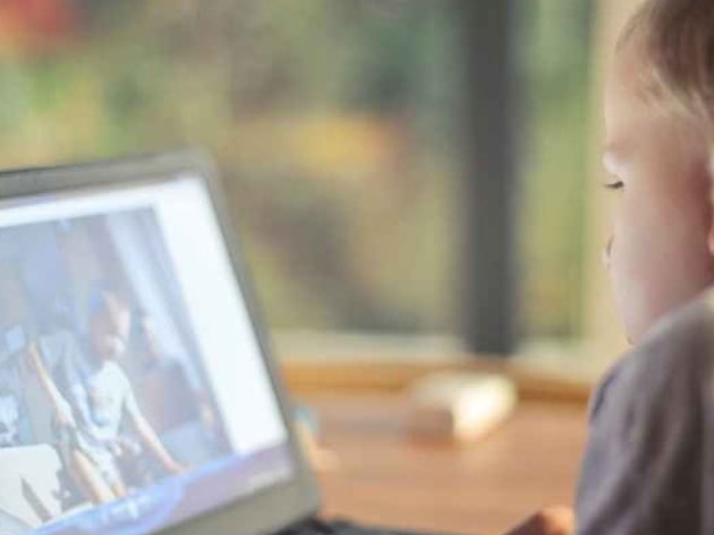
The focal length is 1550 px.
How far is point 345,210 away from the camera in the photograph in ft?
12.1

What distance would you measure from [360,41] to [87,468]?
259cm

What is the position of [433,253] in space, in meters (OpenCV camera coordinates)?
(0.18, -0.03, 3.59)

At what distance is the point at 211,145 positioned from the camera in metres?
3.68

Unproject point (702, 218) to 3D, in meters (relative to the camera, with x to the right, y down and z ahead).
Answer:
(0.20, -0.03, 0.89)

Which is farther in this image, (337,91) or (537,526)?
(337,91)

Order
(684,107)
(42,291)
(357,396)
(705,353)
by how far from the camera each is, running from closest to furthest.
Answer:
(705,353) → (684,107) → (42,291) → (357,396)

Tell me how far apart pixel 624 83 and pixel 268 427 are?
462 millimetres

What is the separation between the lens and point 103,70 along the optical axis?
367cm

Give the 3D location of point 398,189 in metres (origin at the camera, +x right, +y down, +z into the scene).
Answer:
(0.10, -0.18, 3.59)

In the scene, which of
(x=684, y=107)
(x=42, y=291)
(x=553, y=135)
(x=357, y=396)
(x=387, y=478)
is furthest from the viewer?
(x=553, y=135)

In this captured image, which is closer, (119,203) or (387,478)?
(119,203)

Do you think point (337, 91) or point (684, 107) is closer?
point (684, 107)

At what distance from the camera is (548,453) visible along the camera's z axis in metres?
1.53

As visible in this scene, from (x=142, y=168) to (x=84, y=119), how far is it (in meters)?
2.56

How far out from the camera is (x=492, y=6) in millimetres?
3209

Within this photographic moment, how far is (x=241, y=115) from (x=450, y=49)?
564mm

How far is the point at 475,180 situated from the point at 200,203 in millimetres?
2050

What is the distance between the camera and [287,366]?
79.1 inches

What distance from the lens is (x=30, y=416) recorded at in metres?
1.01

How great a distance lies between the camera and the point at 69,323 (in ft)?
3.57

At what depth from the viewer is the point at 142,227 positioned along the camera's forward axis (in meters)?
1.20

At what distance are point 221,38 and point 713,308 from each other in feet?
9.74
